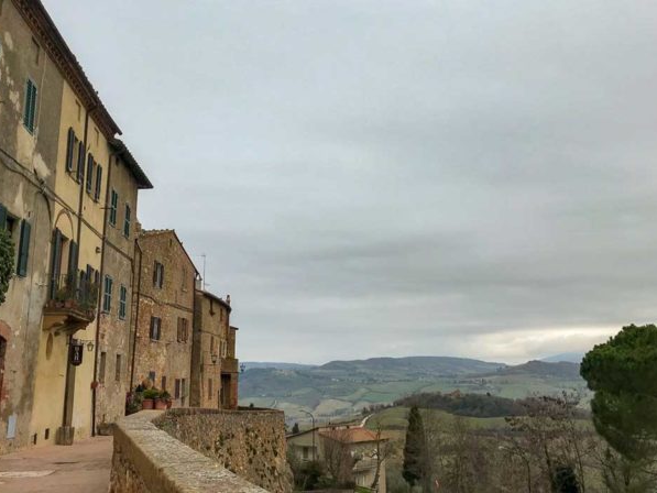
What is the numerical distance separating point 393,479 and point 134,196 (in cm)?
5493

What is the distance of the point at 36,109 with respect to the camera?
14.7m

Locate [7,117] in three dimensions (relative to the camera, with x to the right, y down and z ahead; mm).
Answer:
(-6872, -2765, 13002)

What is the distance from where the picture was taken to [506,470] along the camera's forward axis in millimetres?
53286

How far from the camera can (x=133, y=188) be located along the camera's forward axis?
985 inches

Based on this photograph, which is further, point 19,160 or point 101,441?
point 101,441

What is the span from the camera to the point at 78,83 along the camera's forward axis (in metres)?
17.4

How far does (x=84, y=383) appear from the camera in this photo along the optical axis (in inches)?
747

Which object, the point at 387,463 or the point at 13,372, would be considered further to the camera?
the point at 387,463

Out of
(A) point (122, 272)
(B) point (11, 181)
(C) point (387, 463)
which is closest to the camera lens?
(B) point (11, 181)

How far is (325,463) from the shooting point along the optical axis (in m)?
58.5

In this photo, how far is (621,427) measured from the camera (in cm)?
2567

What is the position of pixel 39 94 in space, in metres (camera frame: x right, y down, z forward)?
(-7.05, -3.72, 14.81)

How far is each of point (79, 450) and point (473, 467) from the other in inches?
1938

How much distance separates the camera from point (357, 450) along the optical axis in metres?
67.3

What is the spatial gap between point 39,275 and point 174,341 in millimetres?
18568

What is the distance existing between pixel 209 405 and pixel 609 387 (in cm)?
2368

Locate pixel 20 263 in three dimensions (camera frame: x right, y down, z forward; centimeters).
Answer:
(-704, 39, 1388)

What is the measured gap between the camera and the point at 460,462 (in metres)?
57.1

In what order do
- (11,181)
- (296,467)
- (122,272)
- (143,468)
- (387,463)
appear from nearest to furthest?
(143,468), (11,181), (122,272), (296,467), (387,463)

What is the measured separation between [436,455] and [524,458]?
21.4 m

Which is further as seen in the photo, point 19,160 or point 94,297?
point 94,297

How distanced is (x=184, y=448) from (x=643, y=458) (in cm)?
2716
